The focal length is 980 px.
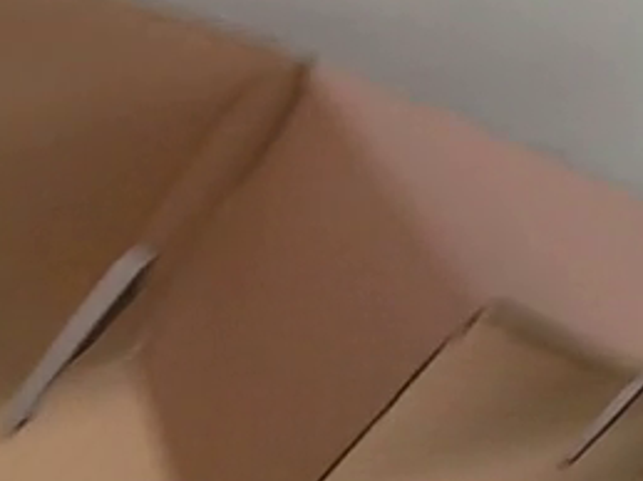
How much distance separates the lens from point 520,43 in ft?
0.943

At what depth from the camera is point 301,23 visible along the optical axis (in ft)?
0.806

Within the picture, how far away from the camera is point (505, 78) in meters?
0.283

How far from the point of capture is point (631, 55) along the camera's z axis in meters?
0.314

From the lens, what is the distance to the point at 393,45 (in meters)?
0.261

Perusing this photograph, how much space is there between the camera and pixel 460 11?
27.5 centimetres

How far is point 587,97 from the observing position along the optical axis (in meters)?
0.301

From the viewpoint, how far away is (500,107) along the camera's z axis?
28.2 centimetres

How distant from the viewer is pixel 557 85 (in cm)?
29.4
